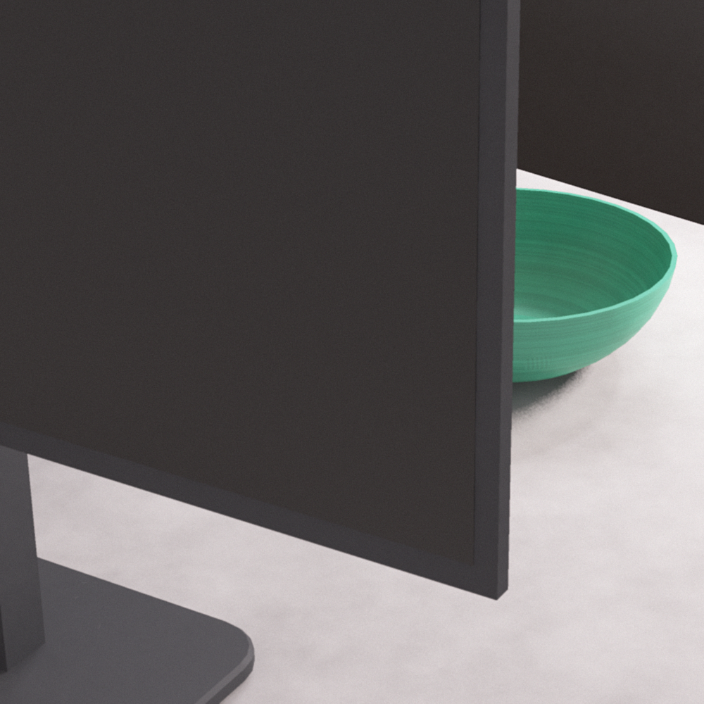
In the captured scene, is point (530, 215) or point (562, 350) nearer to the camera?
point (562, 350)

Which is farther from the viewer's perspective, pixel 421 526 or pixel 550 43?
pixel 550 43

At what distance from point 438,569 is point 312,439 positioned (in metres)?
0.062

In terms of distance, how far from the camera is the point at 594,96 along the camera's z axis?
1.621 metres

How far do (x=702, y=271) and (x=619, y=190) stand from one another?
38.3cm

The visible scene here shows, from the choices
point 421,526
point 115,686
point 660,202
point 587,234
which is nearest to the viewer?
point 421,526

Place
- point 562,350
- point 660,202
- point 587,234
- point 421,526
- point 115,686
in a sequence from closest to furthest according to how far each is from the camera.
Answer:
point 421,526 < point 115,686 < point 562,350 < point 587,234 < point 660,202

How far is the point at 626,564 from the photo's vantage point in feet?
3.175

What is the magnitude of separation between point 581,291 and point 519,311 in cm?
3.7

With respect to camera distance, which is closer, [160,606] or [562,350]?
[160,606]

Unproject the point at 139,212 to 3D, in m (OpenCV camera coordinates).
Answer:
(-0.073, -0.048, 0.728)

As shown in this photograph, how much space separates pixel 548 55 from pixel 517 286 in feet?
1.533

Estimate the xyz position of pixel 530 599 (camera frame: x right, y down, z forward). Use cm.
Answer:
(8.0, 11.0, 94.3)

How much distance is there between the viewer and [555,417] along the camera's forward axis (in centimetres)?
109.7

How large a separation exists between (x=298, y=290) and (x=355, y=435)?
54 mm

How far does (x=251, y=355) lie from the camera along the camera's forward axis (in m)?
0.726

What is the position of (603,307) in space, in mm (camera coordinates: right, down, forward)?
(141, -25, 1185)

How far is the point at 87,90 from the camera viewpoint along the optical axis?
2.358 feet

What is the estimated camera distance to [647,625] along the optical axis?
923mm

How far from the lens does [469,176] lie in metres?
0.649

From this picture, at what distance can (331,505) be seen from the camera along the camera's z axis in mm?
734

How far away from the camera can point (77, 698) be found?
864 mm

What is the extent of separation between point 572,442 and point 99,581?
0.871 ft
